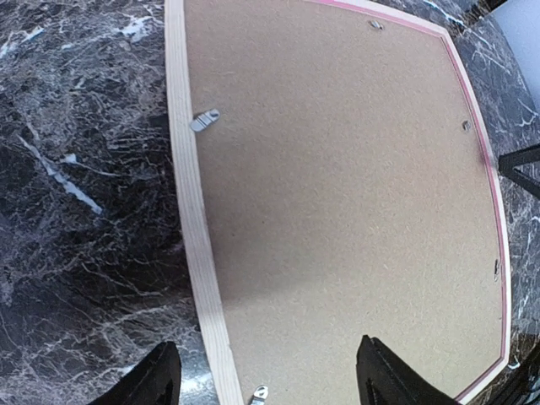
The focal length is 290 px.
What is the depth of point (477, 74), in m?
0.311
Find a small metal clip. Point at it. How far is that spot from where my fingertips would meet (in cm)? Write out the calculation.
Where the fingertips would meet: pixel (269, 357), depth ≈ 9.2 cm
Small metal clip: pixel (207, 118), depth ≈ 17.5 cm
Ahead = object depth - fingertip depth = 17.5 - 9.2 = 8.3 cm
Right of the fingertips ≈ -3.7 cm
Down from the fingertips ≈ -10.8 cm
Straight-line distance = √(ahead² + right² + down²) = √(8.3² + (-3.7)² + (-10.8)²) = 14.1 cm
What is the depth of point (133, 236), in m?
0.162
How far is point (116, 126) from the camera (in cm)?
16.7
